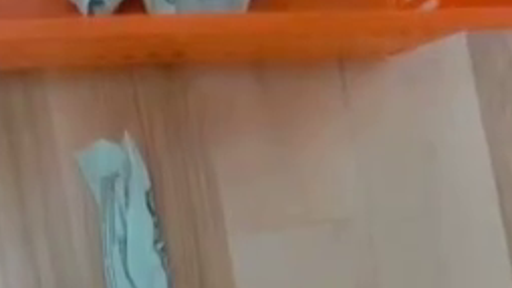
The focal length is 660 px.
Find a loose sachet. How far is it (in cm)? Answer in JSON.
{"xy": [132, 244], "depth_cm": 17.8}
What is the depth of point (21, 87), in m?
0.19
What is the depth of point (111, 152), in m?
0.18
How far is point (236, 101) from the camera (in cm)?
19.7
